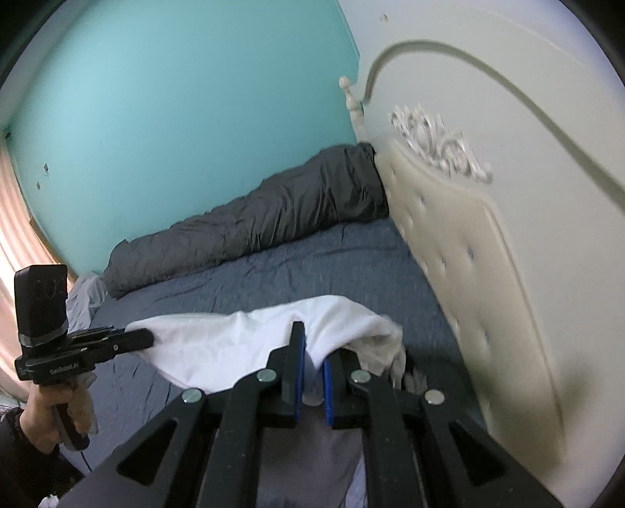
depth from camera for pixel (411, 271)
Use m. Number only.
0.650
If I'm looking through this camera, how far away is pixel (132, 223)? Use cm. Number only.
125.3
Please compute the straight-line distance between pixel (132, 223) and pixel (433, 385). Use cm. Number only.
175.5
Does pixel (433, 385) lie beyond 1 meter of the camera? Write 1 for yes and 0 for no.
0
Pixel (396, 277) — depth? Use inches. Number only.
26.2
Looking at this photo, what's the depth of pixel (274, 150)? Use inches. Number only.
41.7
